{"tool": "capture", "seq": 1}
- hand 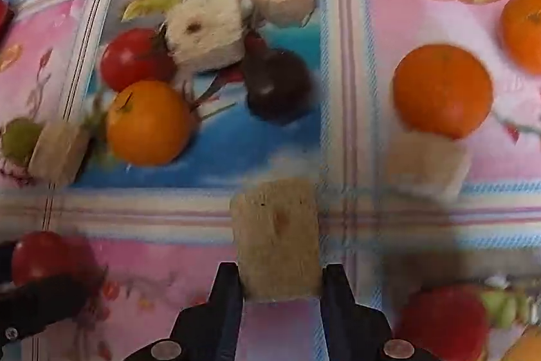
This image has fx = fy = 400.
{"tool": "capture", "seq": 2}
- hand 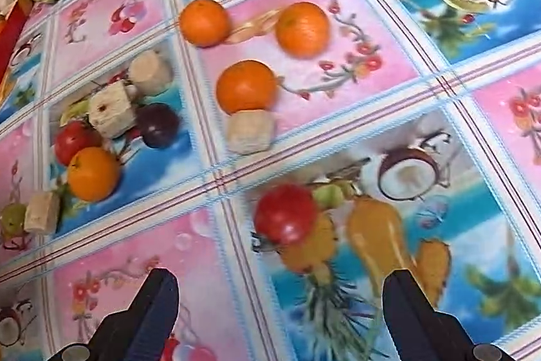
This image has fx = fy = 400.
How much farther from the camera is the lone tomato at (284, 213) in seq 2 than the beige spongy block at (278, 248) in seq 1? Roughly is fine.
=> 0.07 m
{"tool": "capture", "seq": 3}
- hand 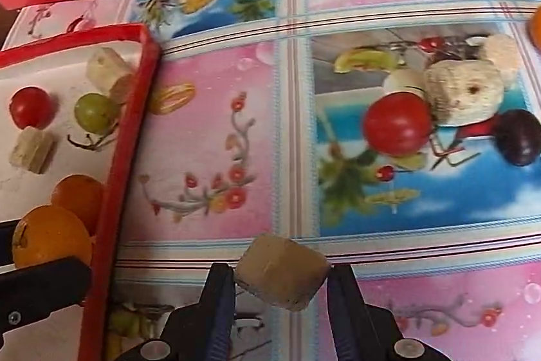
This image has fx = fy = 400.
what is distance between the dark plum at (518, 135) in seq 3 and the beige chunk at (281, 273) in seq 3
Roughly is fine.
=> about 0.13 m
